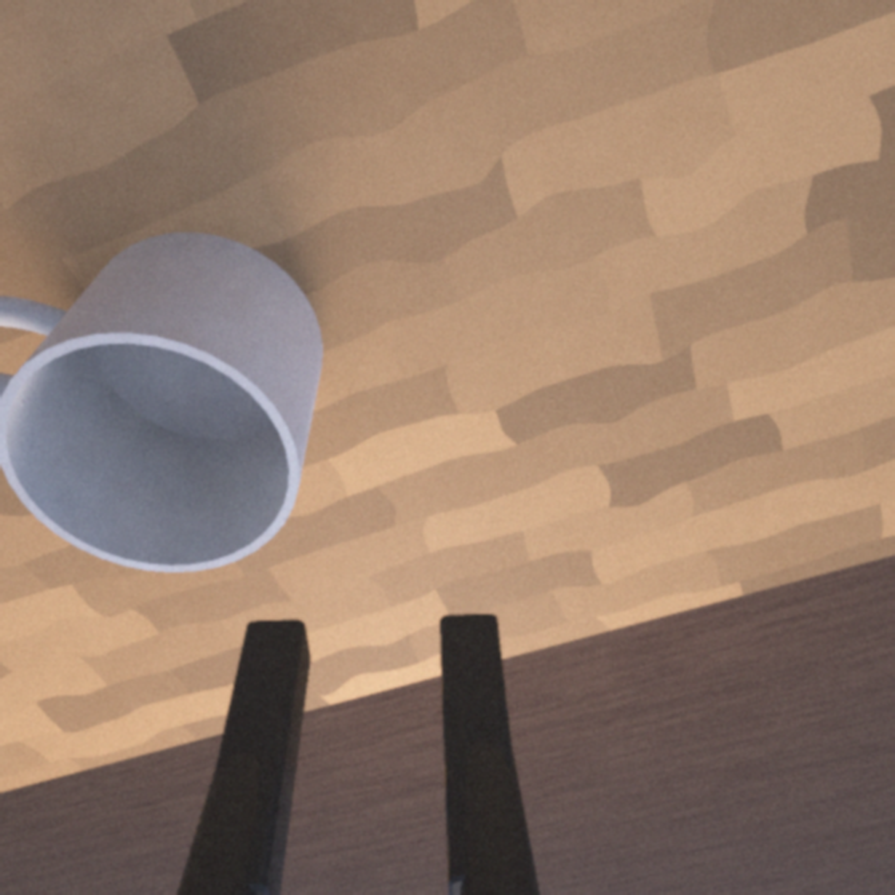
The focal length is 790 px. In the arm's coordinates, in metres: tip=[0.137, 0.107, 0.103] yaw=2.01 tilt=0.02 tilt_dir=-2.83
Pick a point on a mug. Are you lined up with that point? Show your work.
Mug: pixel (160, 416)
Going straight down, the gripper lands at: (393, 253)
Gap right in the picture: about -0.093 m
Gap up in the picture: about -0.061 m
Picture right, in the arm's axes = (cos(yaw), sin(yaw)) = (cos(2.01), sin(2.01)) = (-0.425, 0.905)
Picture up, in the arm's axes = (-sin(yaw), cos(yaw)) = (-0.905, -0.425)
Move = gap right * picture right + gap up * picture up = -0.093 * (-0.425, 0.905) + (-0.061) * (-0.905, -0.425) = (0.095, -0.058) m
Target = tip + move = (0.137, 0.107) + (0.095, -0.058) = (0.232, 0.049) m
Distance to move = sqrt(0.095^2 + (-0.058)^2) = 0.111 m
Lined up (within 0.02 m)? 0.111 >= 0.02, so no
